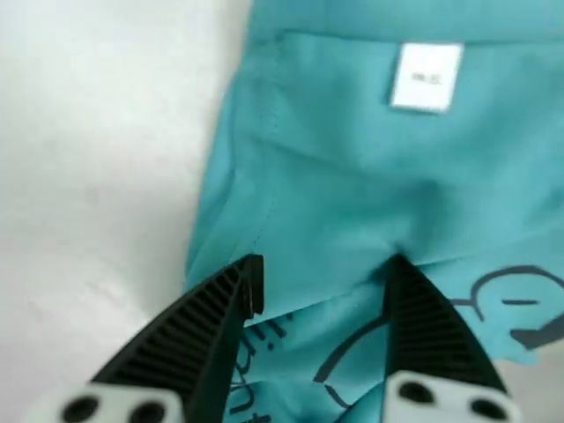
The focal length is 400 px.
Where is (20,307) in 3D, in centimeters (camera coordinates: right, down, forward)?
(-11.7, 4.3, 17.9)

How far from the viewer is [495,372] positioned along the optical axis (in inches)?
3.19

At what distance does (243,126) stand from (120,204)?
0.195ft

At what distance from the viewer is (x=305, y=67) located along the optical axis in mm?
122

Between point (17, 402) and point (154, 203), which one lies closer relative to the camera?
point (154, 203)

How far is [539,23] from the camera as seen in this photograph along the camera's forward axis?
0.116 meters

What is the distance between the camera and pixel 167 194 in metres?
0.152

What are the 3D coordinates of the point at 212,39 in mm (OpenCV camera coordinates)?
(-22, -54, 125)

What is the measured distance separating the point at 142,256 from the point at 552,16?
0.541 ft

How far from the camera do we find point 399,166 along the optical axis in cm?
13.1

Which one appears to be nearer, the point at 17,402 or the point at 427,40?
the point at 427,40

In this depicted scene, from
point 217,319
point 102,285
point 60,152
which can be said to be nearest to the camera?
point 217,319

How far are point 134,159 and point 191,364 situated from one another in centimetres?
8.5

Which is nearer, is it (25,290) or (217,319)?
(217,319)

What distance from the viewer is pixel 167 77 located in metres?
0.131

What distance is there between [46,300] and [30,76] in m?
0.099

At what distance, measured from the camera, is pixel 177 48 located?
126 millimetres

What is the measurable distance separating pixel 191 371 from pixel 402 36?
10.7 centimetres

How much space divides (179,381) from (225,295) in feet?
0.104

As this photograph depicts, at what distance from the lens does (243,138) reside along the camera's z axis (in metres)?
0.134

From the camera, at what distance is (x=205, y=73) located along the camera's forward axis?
13.0 cm

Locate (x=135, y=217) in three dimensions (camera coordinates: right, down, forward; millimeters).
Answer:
(-57, 2, 157)

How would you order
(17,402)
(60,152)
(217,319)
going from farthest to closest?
(17,402), (60,152), (217,319)
